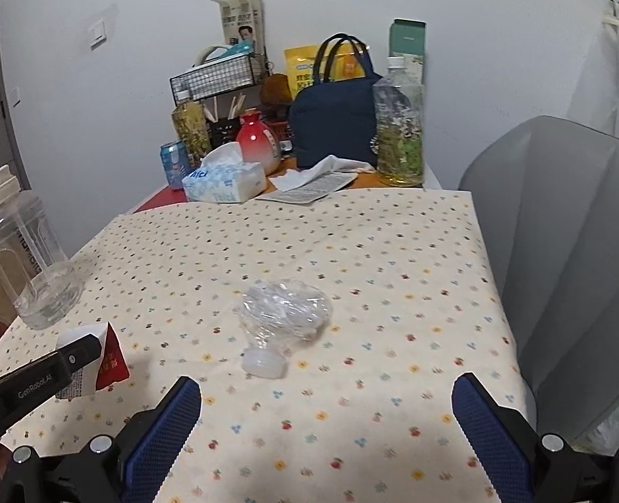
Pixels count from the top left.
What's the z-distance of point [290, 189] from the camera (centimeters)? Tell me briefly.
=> The distance between the lens and point [290, 189] is 58.2 cm.
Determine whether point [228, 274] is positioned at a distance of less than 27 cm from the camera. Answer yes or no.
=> no
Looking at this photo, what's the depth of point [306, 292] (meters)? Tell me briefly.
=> In this image, the depth of point [306, 292] is roughly 0.304 m.
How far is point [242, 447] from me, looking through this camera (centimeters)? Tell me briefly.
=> From the viewpoint of this photo, point [242, 447] is 19.1 cm away.
